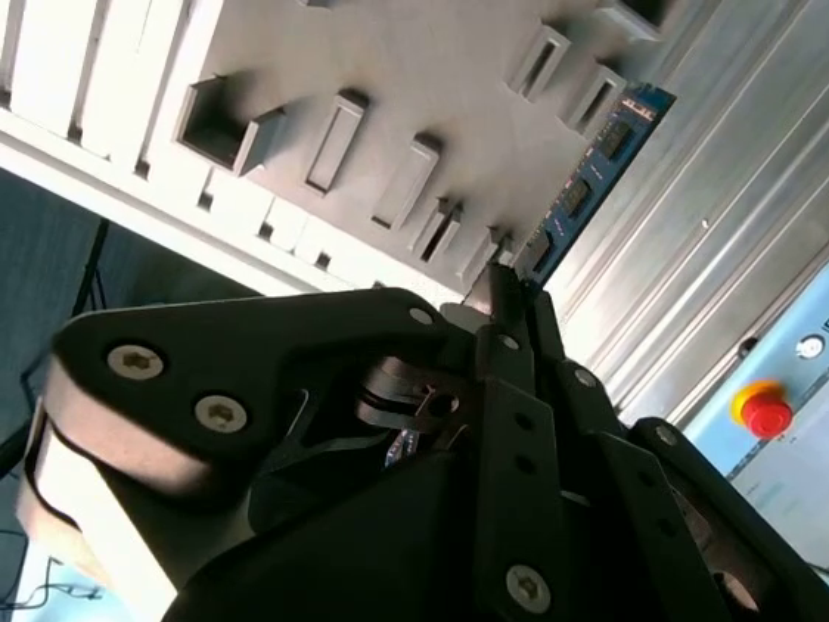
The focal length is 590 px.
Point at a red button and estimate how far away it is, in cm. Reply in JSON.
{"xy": [769, 416], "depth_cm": 36.6}
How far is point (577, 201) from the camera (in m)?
0.152
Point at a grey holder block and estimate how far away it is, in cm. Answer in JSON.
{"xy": [533, 72], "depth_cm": 29.9}
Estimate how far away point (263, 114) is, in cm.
32.8
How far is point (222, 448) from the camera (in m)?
0.071
